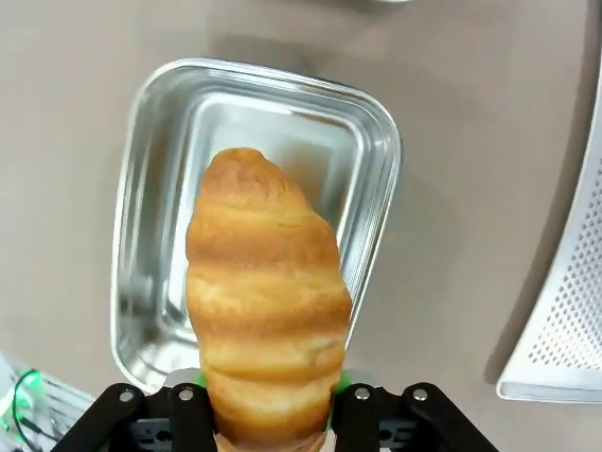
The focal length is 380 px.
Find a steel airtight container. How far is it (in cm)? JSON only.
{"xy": [152, 172], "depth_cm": 20.0}
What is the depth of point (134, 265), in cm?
20.5
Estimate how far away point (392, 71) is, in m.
0.201
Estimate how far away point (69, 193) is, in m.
0.246
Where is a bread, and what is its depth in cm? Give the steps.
Pixel: (267, 288)
Edge pixels: (187, 308), (351, 308)
Size in pixels = 351 - 187 = 164 px
Real size ≈ 4.7 cm
Depth = focal length * real size / size in pixels = 380 * 4.7 / 164 = 10.9 cm
